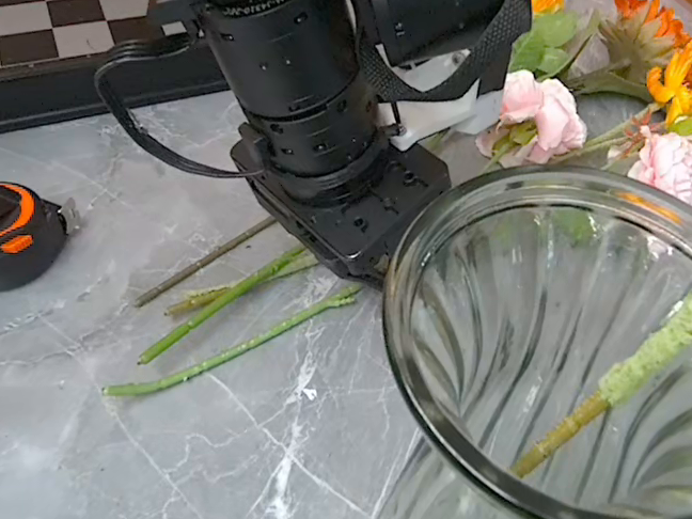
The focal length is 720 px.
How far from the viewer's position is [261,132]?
307 mm

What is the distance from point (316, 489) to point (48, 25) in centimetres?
36.9

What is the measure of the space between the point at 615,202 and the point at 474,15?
0.335 ft

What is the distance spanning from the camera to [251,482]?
36.5cm

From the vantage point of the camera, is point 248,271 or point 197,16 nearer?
point 197,16

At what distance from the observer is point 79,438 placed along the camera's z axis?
379 mm

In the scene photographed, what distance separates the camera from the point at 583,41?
0.63 m

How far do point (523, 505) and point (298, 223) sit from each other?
228mm

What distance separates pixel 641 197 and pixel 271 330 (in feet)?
0.87

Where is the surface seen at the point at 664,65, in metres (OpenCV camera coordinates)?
(0.252, -0.143, 0.531)

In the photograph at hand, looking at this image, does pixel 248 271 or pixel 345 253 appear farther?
pixel 248 271

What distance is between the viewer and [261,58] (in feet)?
0.88

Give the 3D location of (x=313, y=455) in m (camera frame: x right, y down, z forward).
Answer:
(-0.014, 0.091, 0.374)

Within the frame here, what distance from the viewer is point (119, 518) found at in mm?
354

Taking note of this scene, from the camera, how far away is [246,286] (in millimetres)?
430

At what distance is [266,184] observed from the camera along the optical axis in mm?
355

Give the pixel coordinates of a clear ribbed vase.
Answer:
(585,371)
